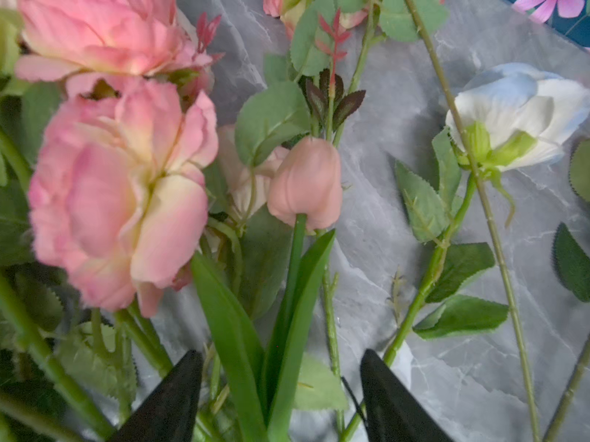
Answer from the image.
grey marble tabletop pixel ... <371, 249>
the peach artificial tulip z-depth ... 9.8cm
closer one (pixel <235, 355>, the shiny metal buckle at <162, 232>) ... shiny metal buckle not found
